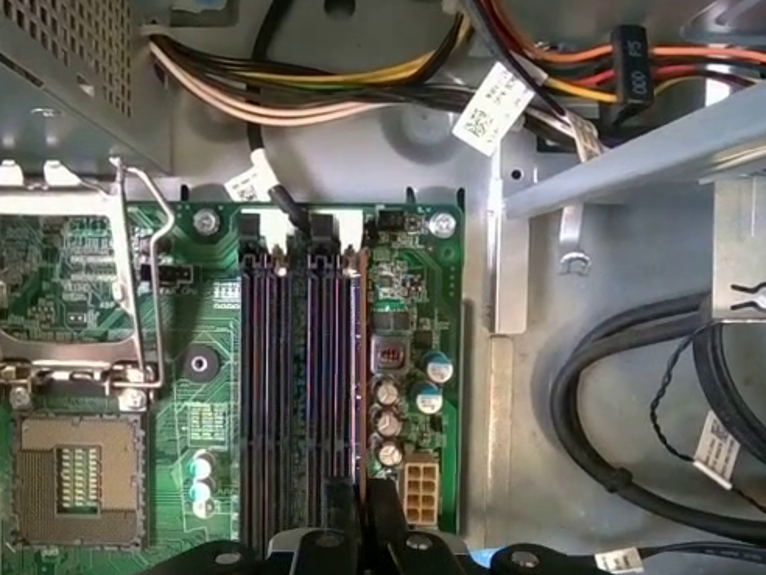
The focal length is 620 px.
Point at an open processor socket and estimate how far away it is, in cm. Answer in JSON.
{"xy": [77, 471], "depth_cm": 19.0}
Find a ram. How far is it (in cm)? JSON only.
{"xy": [360, 377], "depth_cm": 17.8}
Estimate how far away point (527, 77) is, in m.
0.15
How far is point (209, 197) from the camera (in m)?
0.20
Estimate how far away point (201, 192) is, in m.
0.20
